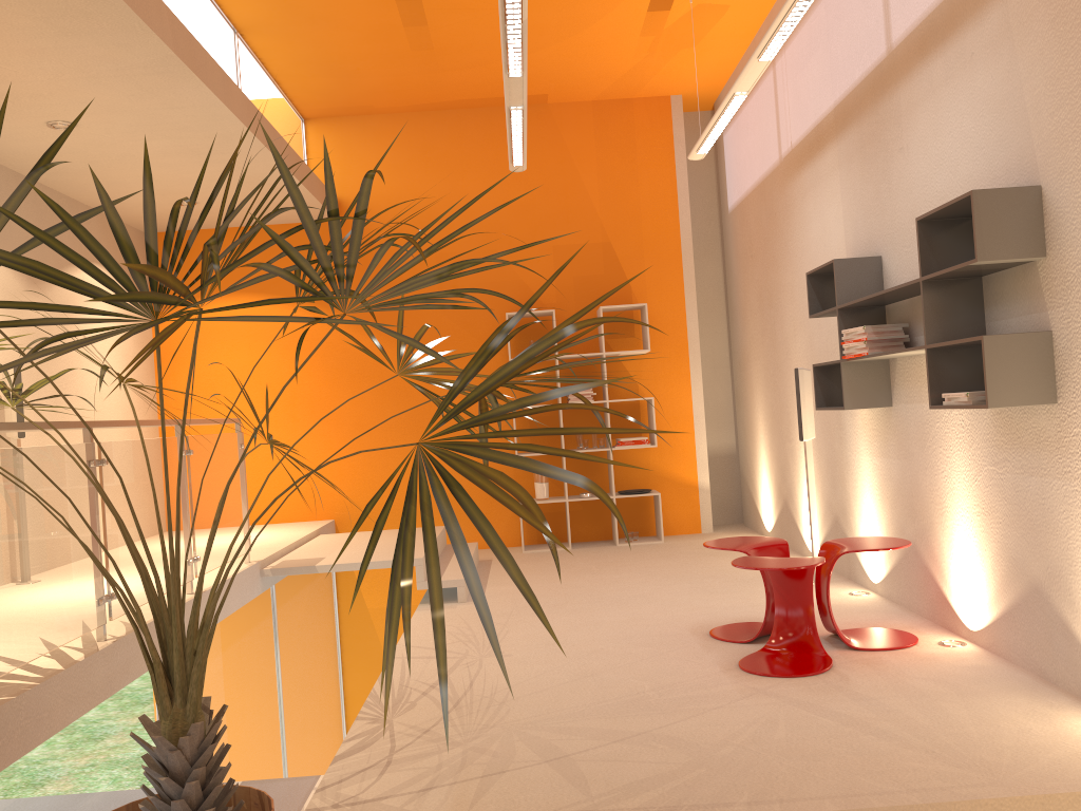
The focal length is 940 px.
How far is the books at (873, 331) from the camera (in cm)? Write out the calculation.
Edge pixels: (841, 332), (904, 329)
Real size ~ 31.3 cm
Size in pixels = sqrt((904 - 841)**2 + (332 - 329)**2) = 63 px
Depth = focal length * real size / size in pixels = 940 * 31.3 / 63 = 467.0 cm
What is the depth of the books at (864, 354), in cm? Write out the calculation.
Edge pixels: (842, 357), (888, 352)
Real size ~ 23.3 cm
Size in pixels = sqrt((888 - 842)**2 + (357 - 352)**2) = 46 px
Depth = focal length * real size / size in pixels = 940 * 23.3 / 46 = 476.1 cm
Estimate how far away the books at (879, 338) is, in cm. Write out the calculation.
Edge pixels: (841, 341), (907, 334)
Real size ~ 32.9 cm
Size in pixels = sqrt((907 - 841)**2 + (341 - 334)**2) = 66 px
Depth = focal length * real size / size in pixels = 940 * 32.9 / 66 = 468.6 cm
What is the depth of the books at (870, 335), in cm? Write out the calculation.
Edge pixels: (843, 337), (905, 334)
Real size ~ 30.7 cm
Size in pixels = sqrt((905 - 843)**2 + (337 - 334)**2) = 62 px
Depth = focal length * real size / size in pixels = 940 * 30.7 / 62 = 465.5 cm
